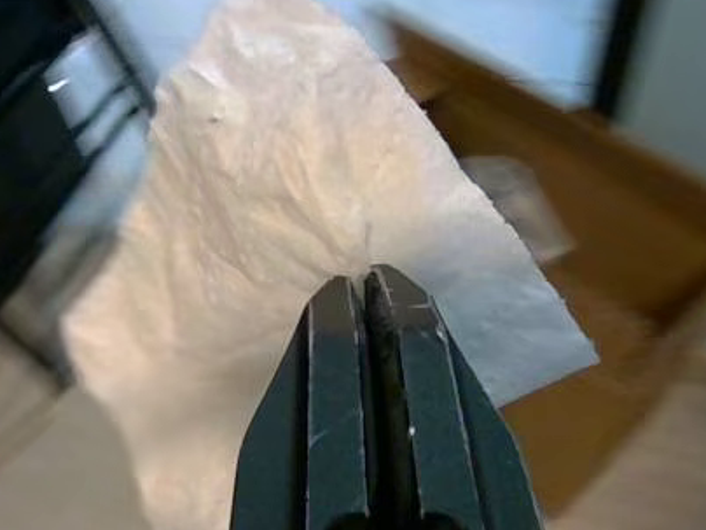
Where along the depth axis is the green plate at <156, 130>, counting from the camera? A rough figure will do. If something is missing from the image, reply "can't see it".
can't see it
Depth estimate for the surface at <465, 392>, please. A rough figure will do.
3 in, roughly.
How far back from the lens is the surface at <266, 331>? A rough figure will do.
Roughly 5 in from the viewpoint.
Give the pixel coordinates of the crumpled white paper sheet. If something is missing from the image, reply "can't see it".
<275, 191>
